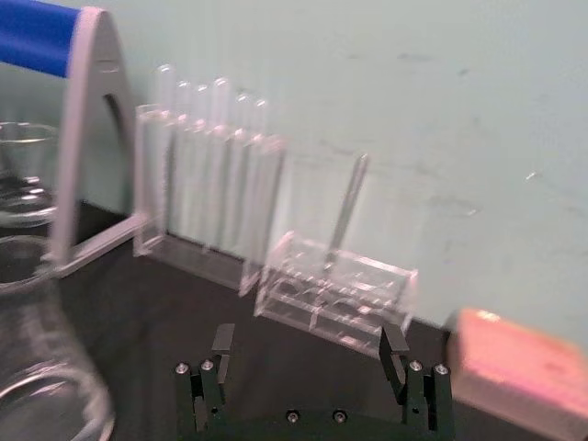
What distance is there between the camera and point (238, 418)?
0.29 m

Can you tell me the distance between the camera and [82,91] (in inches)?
13.84

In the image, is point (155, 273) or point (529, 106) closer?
point (529, 106)

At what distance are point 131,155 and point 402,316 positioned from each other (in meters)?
0.38

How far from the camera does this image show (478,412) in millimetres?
334

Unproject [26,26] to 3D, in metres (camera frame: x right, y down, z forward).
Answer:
(-0.270, -0.198, 0.365)

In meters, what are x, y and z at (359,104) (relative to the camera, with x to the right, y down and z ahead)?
(0.071, -0.122, 0.377)

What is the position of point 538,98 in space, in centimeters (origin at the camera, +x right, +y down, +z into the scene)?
(22.4, -11.1, 32.5)

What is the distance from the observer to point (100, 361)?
0.31m

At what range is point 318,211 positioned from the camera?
17.22 inches

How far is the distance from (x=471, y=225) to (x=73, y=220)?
16.81 inches

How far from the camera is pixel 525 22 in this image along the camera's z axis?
30.8cm

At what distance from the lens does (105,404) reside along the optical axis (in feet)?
0.90

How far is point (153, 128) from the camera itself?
16.08 inches

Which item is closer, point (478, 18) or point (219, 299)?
point (478, 18)

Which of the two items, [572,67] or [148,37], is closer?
[572,67]

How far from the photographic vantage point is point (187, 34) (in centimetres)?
41.1

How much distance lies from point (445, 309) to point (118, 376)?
1.158 feet

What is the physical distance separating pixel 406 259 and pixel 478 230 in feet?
0.27

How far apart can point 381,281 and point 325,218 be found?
4.03 inches

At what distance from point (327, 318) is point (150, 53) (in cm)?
37.8
